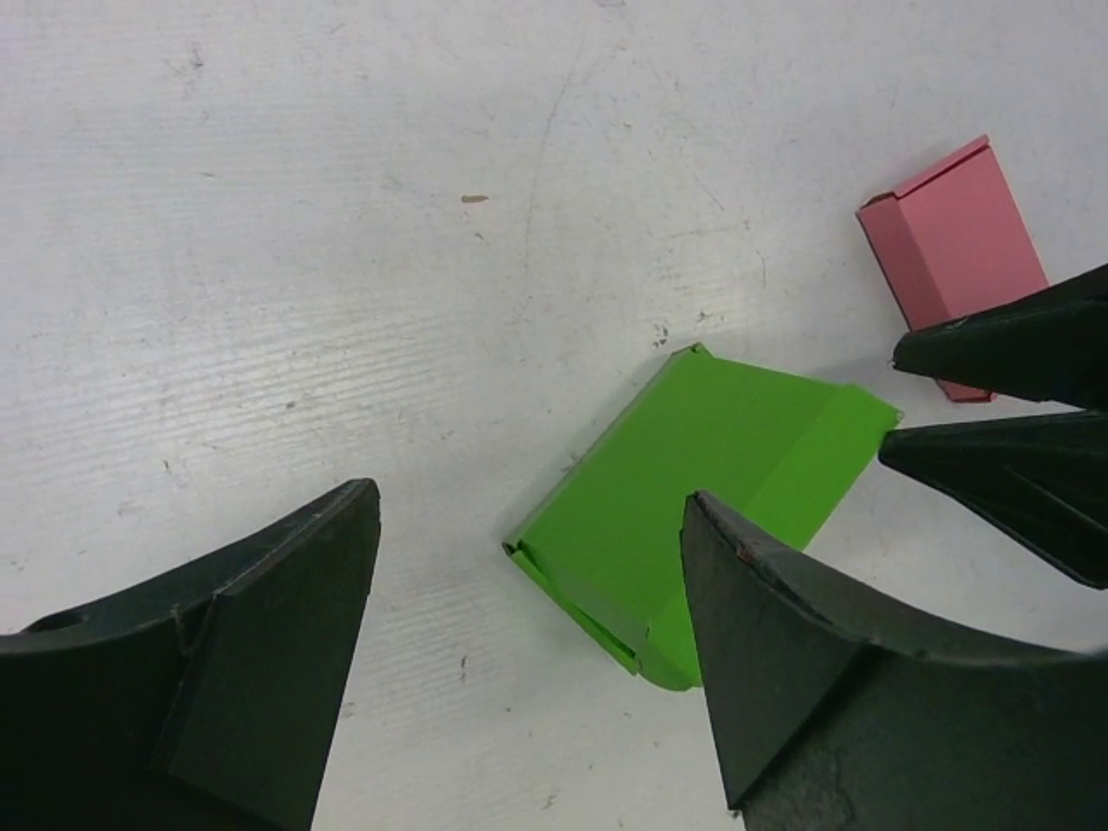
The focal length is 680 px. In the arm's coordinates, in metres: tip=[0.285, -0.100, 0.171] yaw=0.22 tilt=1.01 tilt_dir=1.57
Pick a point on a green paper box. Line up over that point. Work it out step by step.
Green paper box: pixel (779, 442)
Going straight down, the gripper lands at: (426, 489)
Gap right in the picture: about 0.112 m
Gap up in the picture: about 0.019 m
Picture right, in the arm's axes = (cos(yaw), sin(yaw)) = (cos(0.22), sin(0.22)) = (0.976, 0.218)
Picture up, in the arm's axes = (-sin(yaw), cos(yaw)) = (-0.218, 0.976)
Move = gap right * picture right + gap up * picture up = 0.112 * (0.976, 0.218) + 0.019 * (-0.218, 0.976) = (0.105, 0.043) m
Goal = tip + move = (0.285, -0.100) + (0.105, 0.043) = (0.390, -0.057) m
Length of the move = sqrt(0.105^2 + 0.043^2) = 0.113 m
Lined up before moving (within 0.02 m)? 0.113 >= 0.02, so no
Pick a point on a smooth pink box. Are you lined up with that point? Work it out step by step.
Smooth pink box: pixel (947, 232)
Going straight down, the gripper lands at: (426, 489)
Gap right in the picture: about 0.275 m
Gap up in the picture: about 0.140 m
Picture right, in the arm's axes = (cos(yaw), sin(yaw)) = (cos(0.22), sin(0.22)) = (0.976, 0.218)
Picture up, in the arm's axes = (-sin(yaw), cos(yaw)) = (-0.218, 0.976)
Move = gap right * picture right + gap up * picture up = 0.275 * (0.976, 0.218) + 0.140 * (-0.218, 0.976) = (0.238, 0.197) m
Goal = tip + move = (0.285, -0.100) + (0.238, 0.197) = (0.523, 0.097) m
Length of the move = sqrt(0.238^2 + 0.197^2) = 0.309 m
Lined up (within 0.02 m)? 0.309 >= 0.02, so no
